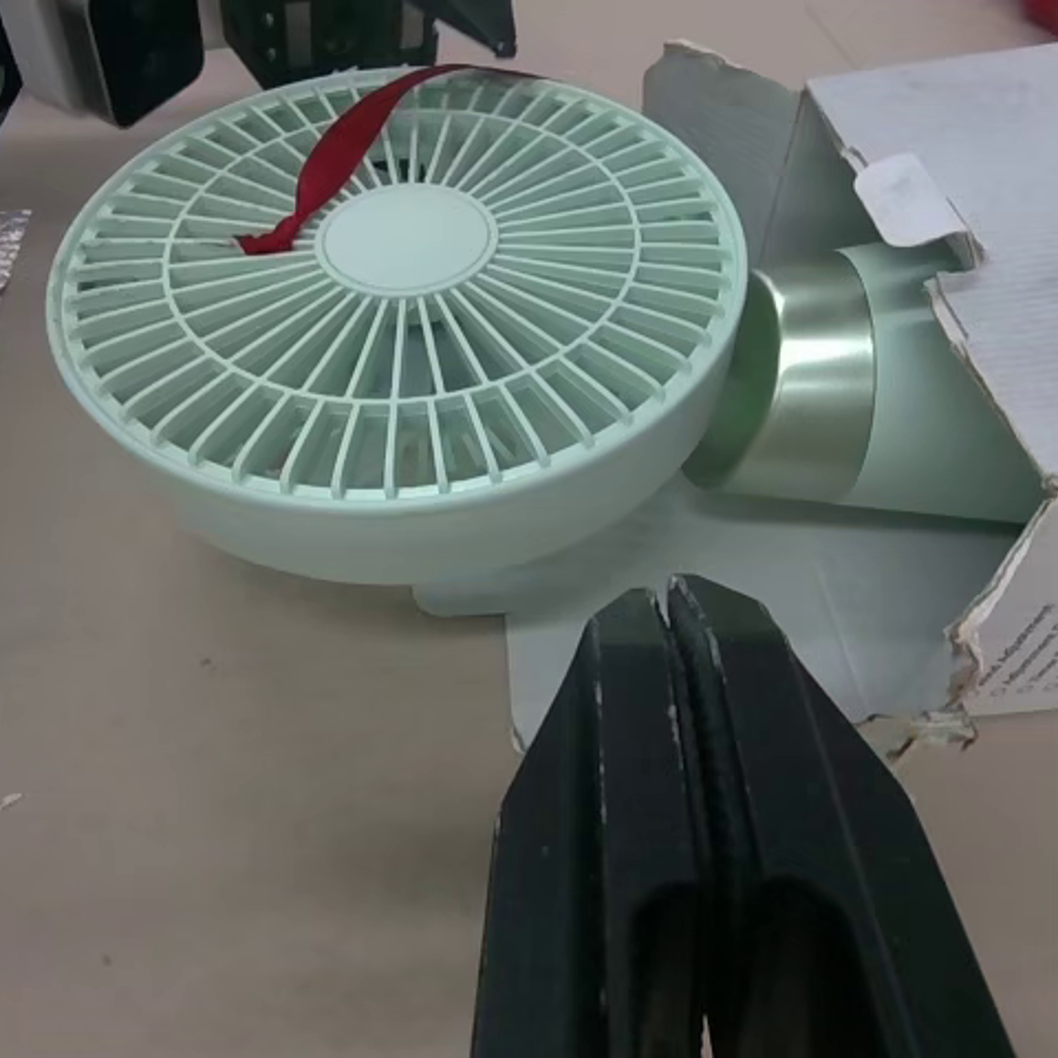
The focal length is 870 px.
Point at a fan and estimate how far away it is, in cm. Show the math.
Location: (406, 355)
Edge pixels: (47, 328), (737, 328)
Size in pixels = 737 - 47 = 690 px
True size ≈ 13.2 cm
Distance from the camera = focal length · true size / size in pixels = 870 · 13.2 / 690 = 16.6 cm
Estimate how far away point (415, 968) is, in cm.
15.4
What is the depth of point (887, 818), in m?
0.062
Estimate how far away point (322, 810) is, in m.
0.171
